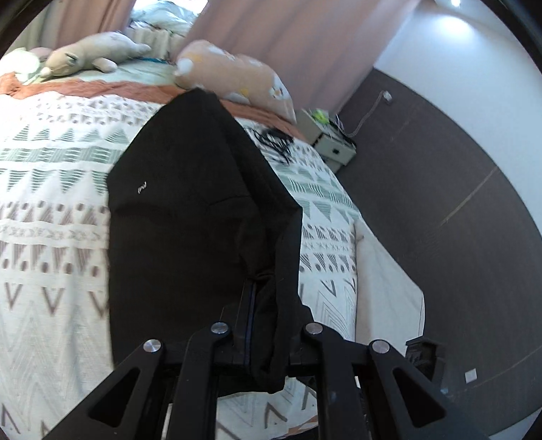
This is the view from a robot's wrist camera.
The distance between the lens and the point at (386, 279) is 55.5 centimetres.
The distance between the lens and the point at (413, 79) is 124.9 centimetres.
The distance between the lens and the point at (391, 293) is 52.8 centimetres.
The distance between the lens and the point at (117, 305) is 20.4 centimetres.
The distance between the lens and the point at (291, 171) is 70.1 centimetres.
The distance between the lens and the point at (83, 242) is 25.1 centimetres.
